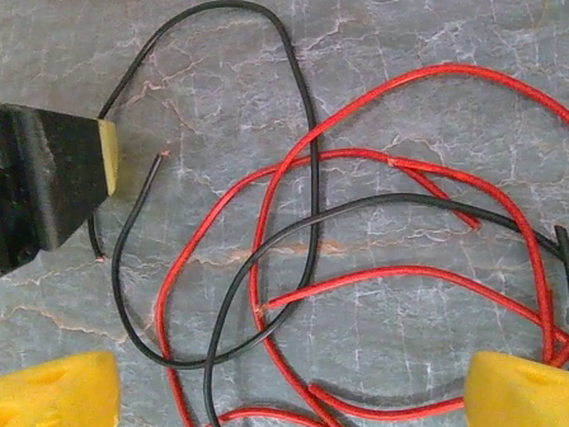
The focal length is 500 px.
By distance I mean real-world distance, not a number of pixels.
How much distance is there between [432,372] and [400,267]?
39 mm

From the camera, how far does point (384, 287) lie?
0.189m

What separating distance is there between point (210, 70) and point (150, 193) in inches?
2.63

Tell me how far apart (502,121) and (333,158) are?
0.215 feet

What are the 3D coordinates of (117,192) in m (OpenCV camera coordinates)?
(-0.085, -0.011, 0.254)

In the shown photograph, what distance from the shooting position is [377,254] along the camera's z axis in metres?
0.191

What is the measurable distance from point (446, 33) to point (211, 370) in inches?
6.42

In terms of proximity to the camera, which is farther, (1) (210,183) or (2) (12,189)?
(1) (210,183)

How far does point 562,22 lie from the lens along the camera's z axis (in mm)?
170

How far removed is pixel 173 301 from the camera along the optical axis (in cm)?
23.1

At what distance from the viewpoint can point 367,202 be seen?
190 mm

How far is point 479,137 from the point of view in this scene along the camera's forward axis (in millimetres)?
179

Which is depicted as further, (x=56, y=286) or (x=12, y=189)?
(x=56, y=286)

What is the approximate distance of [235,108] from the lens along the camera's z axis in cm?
22.8

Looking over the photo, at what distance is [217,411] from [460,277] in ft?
0.382

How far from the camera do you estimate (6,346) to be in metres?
0.278

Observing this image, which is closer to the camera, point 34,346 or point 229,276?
point 229,276

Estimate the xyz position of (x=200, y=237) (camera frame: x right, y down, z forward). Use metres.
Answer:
(-0.038, 0.010, 0.226)

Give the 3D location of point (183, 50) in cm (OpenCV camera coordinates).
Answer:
(-5.1, -8.2, 24.6)

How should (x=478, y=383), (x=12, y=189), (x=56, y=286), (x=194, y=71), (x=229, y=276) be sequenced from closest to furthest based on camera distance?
(x=478, y=383) → (x=12, y=189) → (x=229, y=276) → (x=194, y=71) → (x=56, y=286)

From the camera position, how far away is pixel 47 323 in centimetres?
26.6

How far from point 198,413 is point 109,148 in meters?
0.123

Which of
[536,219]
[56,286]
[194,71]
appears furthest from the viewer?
[56,286]
